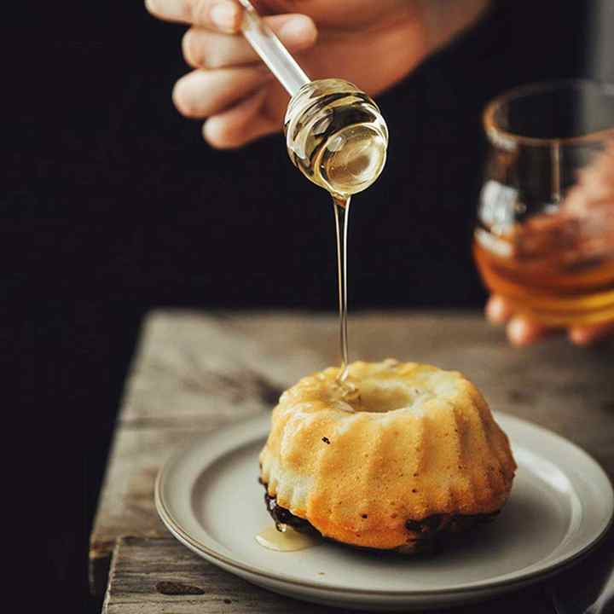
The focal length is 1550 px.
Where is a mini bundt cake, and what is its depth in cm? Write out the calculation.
Location: (385, 456)
Opposite edges: (260, 456), (511, 456)
Size in pixels = 511 - 260 = 251 px
Physical size ≈ 9.9 cm
Depth = focal length × physical size / size in pixels = 1550 × 9.9 / 251 = 61.1 cm
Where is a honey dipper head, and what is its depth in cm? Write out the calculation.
Location: (336, 136)
Opposite edges: (309, 83), (363, 188)
Size in pixels = √((363 - 309)² + (188 - 83)²) = 118 px
Physical size ≈ 4.6 cm
Depth = focal length × physical size / size in pixels = 1550 × 4.6 / 118 = 60.4 cm
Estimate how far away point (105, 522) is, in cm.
68.7
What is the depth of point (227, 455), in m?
0.703
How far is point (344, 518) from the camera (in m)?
0.602
